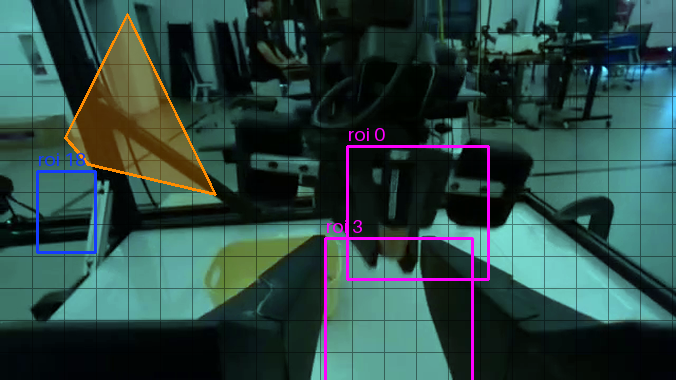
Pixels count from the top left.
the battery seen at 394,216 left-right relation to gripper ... Right
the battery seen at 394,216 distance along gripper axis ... 43 mm
